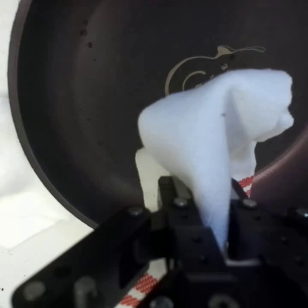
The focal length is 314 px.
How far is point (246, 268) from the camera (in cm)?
9.6
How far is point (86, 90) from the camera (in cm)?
28.7
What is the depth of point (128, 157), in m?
0.327
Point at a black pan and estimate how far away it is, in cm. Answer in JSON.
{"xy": [94, 111], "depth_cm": 29.8}
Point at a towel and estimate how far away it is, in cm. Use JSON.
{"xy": [192, 124], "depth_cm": 12.9}
